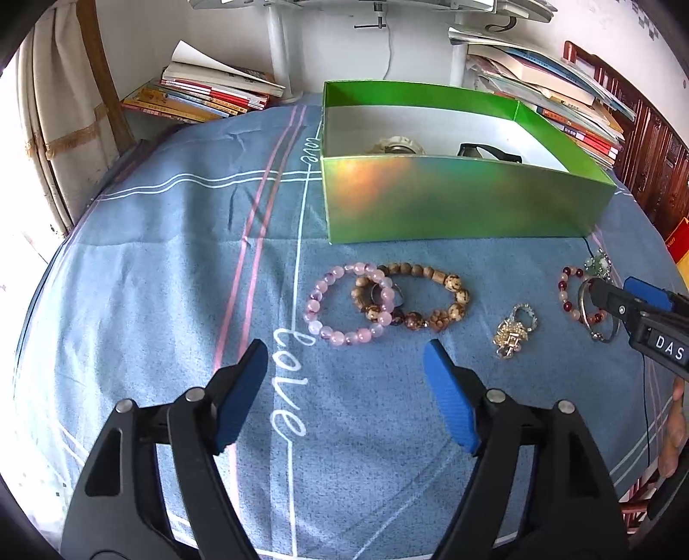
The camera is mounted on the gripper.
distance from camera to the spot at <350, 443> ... 0.12 meters
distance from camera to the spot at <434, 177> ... 0.15 meters
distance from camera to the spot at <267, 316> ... 0.16 meters
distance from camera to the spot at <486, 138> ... 0.30 meters
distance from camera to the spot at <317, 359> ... 0.15 meters
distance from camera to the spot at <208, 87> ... 0.32 meters
